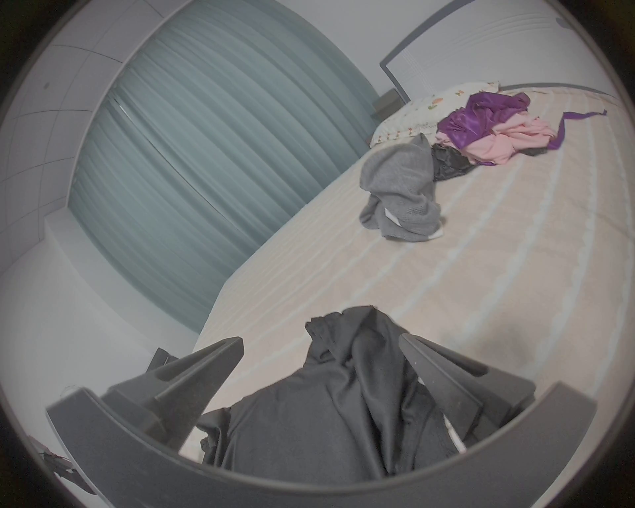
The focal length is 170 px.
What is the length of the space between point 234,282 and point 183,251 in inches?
37.16

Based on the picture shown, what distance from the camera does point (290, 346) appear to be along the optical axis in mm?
288

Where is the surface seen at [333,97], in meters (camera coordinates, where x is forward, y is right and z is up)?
(1.082, 0.137, 1.270)

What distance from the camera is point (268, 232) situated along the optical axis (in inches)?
58.66

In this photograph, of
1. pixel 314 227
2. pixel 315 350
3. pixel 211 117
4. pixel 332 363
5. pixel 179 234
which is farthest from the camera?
pixel 179 234

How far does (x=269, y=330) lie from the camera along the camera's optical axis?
1.217 ft

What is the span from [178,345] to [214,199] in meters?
1.860

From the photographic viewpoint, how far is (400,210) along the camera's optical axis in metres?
0.251

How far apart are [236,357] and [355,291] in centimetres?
22.4

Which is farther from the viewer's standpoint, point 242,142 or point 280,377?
point 242,142

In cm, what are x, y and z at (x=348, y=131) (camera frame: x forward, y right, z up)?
(120.7, 25.7, 100.1)

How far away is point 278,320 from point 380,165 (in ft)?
1.306

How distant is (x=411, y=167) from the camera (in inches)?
10.91

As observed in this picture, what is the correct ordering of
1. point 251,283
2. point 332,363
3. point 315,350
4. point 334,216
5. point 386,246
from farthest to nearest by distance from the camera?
point 251,283 > point 334,216 > point 386,246 > point 315,350 > point 332,363

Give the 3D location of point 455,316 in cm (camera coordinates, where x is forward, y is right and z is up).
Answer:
(14.6, 14.8, -6.5)

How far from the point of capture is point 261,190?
1.325 metres

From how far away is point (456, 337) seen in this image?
132mm

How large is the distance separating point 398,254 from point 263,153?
1340 millimetres

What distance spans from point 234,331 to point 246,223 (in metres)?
1.121

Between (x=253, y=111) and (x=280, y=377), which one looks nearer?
(x=280, y=377)

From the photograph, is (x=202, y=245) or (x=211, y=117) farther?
(x=202, y=245)

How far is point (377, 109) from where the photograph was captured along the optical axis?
43.43 inches

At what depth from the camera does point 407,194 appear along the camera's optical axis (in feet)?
0.778
